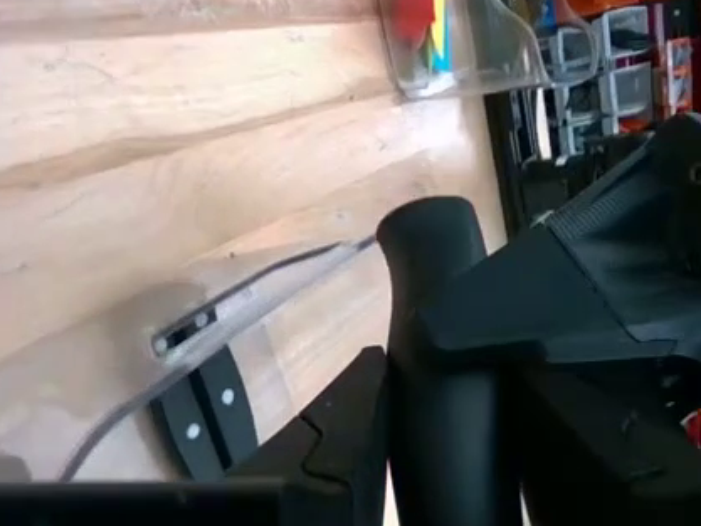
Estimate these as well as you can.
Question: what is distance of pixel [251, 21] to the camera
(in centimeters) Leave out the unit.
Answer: 27.9

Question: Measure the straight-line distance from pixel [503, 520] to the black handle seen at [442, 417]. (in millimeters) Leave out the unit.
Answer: 19

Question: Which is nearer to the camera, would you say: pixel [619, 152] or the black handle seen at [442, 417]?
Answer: black handle seen at [442, 417]

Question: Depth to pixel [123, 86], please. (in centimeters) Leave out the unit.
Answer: 22.3

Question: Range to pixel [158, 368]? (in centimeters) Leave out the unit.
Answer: 23.1

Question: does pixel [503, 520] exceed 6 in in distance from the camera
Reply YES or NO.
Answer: NO

